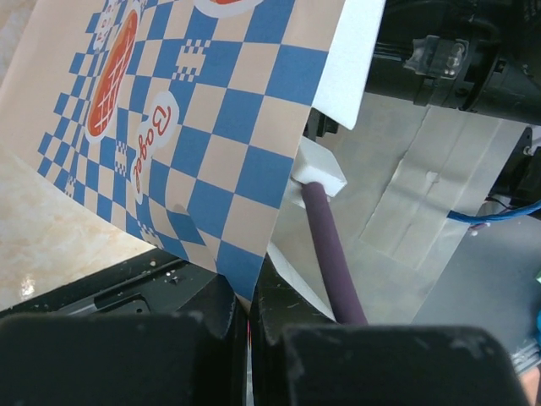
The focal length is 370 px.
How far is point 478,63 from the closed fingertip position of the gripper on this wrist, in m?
0.127

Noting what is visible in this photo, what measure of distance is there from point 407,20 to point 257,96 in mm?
101

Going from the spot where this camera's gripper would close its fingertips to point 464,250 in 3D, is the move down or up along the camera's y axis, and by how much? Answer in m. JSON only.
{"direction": "down", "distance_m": 0.058}

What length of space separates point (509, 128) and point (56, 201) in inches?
14.23

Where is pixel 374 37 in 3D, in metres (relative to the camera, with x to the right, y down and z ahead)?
(0.032, -0.052, 0.117)

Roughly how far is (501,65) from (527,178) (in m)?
0.392

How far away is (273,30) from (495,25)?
108 millimetres

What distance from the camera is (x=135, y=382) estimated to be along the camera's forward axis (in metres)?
0.029

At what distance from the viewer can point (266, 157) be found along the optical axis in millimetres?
97

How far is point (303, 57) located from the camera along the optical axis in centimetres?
9.4

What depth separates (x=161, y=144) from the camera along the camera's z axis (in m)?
0.122

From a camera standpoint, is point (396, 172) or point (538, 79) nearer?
point (538, 79)

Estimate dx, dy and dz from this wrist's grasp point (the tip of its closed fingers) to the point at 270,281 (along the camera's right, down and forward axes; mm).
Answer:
(9, 2, -50)

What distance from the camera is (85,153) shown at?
166 millimetres

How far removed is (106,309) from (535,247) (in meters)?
0.731

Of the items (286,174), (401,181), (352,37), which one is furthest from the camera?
(401,181)

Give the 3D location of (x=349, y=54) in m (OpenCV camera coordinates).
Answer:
(0.025, -0.047, 0.116)

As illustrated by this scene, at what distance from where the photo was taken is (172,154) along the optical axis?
0.387ft

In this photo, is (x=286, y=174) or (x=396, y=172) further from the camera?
(x=396, y=172)

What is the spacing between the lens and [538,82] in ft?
0.477

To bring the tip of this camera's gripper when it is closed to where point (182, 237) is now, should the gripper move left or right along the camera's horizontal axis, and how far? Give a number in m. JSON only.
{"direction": "left", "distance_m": 0.019}

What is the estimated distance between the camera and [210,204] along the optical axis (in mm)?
106

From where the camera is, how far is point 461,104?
0.179 m

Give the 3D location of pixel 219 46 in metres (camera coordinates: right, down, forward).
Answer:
(-0.016, -0.048, 0.111)

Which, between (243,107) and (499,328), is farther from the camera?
(499,328)

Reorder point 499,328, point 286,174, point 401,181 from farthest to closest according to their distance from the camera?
1. point 499,328
2. point 401,181
3. point 286,174
